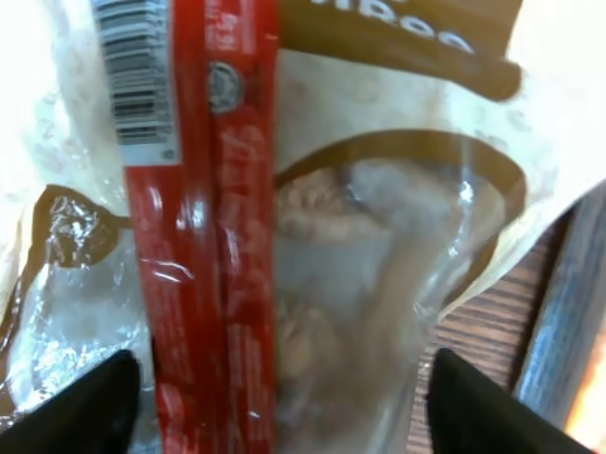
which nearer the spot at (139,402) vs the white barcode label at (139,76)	The white barcode label at (139,76)
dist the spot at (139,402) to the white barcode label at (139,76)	0.072 metres
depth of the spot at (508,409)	0.069 metres
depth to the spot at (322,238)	0.082 metres
